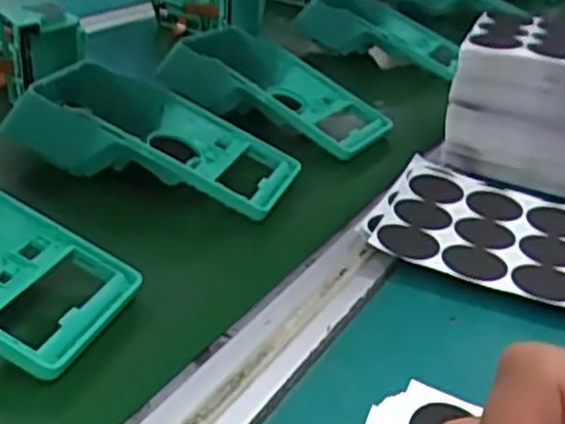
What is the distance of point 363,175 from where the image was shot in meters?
0.542

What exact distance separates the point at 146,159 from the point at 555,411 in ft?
1.129

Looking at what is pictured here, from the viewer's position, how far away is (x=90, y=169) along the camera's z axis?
47.8 centimetres

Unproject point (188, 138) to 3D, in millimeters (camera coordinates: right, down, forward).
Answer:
(-64, -50, 503)

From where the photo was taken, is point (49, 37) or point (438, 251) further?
point (49, 37)

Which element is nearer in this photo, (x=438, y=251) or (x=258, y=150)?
(x=438, y=251)

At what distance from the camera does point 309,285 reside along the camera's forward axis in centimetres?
38.7

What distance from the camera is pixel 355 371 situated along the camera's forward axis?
0.328m

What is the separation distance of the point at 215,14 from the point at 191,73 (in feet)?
0.604

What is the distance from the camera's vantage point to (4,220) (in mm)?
380

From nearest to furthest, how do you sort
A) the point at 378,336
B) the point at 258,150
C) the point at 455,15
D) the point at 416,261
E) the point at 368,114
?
the point at 378,336 → the point at 416,261 → the point at 258,150 → the point at 368,114 → the point at 455,15

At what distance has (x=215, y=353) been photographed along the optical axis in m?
0.339

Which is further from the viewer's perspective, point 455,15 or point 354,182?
point 455,15

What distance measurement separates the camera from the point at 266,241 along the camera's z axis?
444 millimetres

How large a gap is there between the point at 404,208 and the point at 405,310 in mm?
90

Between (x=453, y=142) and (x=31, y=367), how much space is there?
330mm

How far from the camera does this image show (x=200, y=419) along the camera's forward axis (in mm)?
291

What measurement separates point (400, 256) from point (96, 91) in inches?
9.74

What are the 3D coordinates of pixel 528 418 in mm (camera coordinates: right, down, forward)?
(49, 41, 147)

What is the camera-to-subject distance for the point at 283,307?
366 mm

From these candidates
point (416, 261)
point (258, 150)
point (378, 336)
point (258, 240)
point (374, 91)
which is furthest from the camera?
point (374, 91)

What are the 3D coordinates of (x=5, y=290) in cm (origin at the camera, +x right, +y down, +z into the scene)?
(-12.6, 3.6, 33.6)

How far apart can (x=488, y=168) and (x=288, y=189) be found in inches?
5.55
